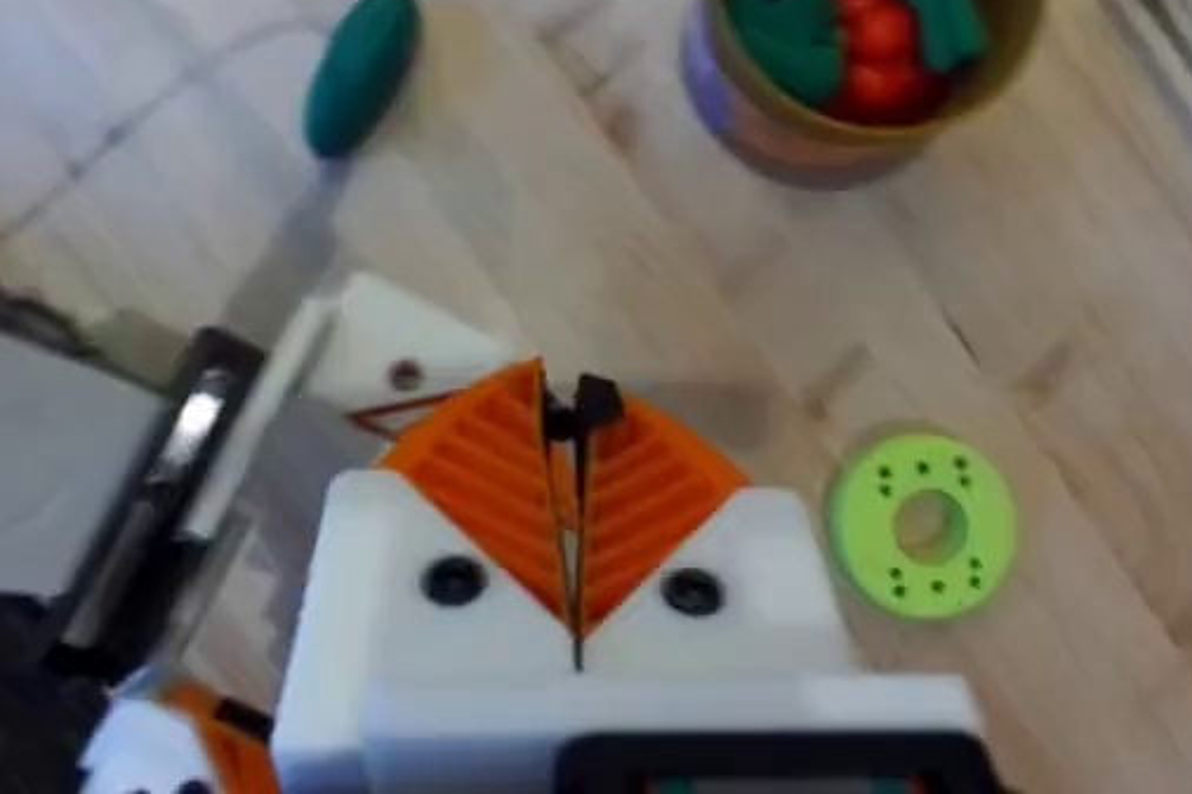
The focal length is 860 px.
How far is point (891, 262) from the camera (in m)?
0.439
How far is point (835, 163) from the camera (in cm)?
41.0
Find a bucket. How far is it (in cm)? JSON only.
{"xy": [811, 147], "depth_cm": 37.3}
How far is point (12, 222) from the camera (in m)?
0.414
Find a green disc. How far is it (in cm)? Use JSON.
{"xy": [936, 578], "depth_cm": 41.5}
